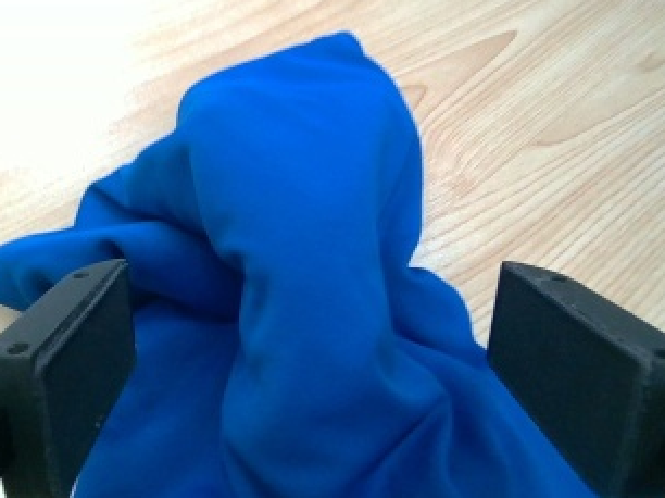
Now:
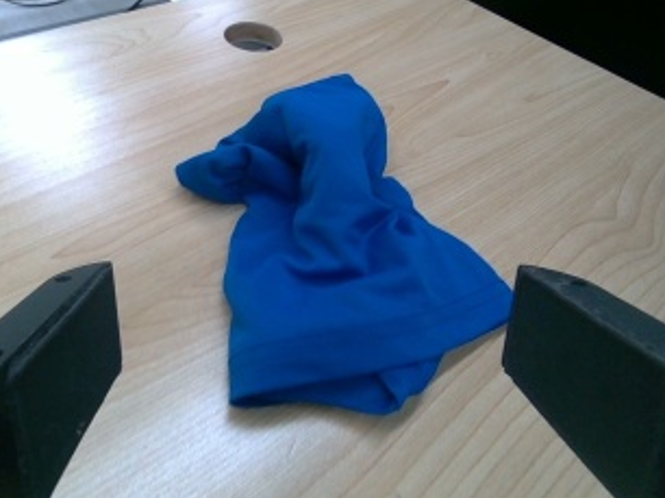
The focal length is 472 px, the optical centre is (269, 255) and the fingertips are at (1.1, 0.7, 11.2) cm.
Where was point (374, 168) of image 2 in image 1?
[396, 254]
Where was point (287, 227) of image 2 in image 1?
[212, 396]
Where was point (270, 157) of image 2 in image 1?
[172, 245]
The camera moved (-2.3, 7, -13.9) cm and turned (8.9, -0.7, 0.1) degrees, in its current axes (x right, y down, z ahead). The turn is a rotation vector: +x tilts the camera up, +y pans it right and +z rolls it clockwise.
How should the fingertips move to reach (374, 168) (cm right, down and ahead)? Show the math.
In image 1: (396, 254)
Lens distortion: small
Corrected for the turn = (396, 254) rotated by (-8.9, 0.7, -0.1) degrees = (404, 328)
Shift in y = 328 - 168 = 160 px
Pixels from centre = 328 - 255 = 73 px
Depth = (focal length * move down - pixels from centre * move ahead) / shift = (472 * 7 - 73 * (-13.9)) / 160 = (3304 - (-1014.7)) / 160 = 4318.7 / 160 = 27.0 cm
Right of the camera = (x - centre x) * depth / focal length = (374 - 269) * 27.0 / 472 = 6.0 cm
Down from the camera = (y - centre y) * depth / focal length = (168 - 255) * 27.0 / 472 = -5.0 cm
Offset = (right, down, depth) - fingertips = (6.0, -5.0, 27.0) - (1.1, 0.7, 11.2) = (4.9, -5.7, 15.8) cm
Between the fingers? no
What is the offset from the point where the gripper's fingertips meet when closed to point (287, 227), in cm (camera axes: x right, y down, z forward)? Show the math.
In image 1: (212, 396)
Lens distortion: small
Corrected for the turn = (212, 396) rotated by (-8.9, 0.7, -0.1) degrees = (215, 480)
Shift in y = 480 - 227 = 253 px
Pixels from centre = 480 - 255 = 225 px
Depth = (focal length * move down - pixels from centre * move ahead) / shift = (472 * 7 - 225 * (-13.9)) / 253 = (3304 - (-3127.5)) / 253 = 6431.5 / 253 = 25.4 cm
Right of the camera = (x - centre x) * depth / focal length = (287 - 269) * 25.4 / 472 = 1.0 cm
Down from the camera = (y - centre y) * depth / focal length = (227 - 255) * 25.4 / 472 = -1.5 cm
Offset = (right, down, depth) - fingertips = (1.0, -1.5, 25.4) - (1.1, 0.7, 11.2) = (-0.1, -2.2, 14.2) cm
Between the fingers? no
